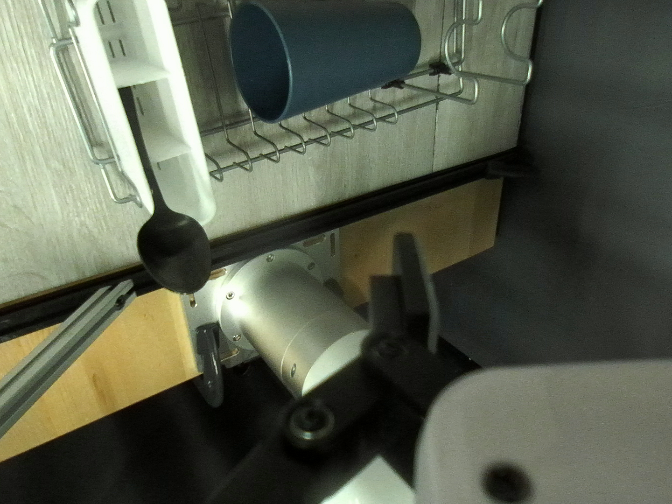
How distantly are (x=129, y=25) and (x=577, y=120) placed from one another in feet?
1.77

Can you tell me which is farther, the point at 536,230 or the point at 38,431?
the point at 536,230

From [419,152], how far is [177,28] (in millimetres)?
305

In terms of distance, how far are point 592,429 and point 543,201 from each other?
703 mm

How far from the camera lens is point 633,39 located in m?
0.57

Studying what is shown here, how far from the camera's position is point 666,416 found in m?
0.07

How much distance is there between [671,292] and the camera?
60.7 centimetres

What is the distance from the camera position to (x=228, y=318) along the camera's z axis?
0.54 meters

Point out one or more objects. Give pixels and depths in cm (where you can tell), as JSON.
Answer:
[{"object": "cup", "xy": [326, 49], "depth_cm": 37.5}, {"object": "black spoon", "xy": [172, 248], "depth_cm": 30.3}, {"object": "white cutlery caddy", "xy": [132, 91]}]

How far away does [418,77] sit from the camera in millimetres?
547

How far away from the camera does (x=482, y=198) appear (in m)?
0.70

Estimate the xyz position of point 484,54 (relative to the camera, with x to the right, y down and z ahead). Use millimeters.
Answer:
(175, -233, 590)

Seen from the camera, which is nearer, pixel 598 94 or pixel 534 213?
pixel 598 94

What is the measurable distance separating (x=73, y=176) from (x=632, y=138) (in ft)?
1.98

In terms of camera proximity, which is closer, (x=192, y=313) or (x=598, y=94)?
(x=192, y=313)

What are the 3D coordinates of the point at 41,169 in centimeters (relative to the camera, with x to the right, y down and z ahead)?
(-22.3, -6.3, 39.3)

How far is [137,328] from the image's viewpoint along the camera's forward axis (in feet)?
1.63

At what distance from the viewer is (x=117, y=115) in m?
0.31
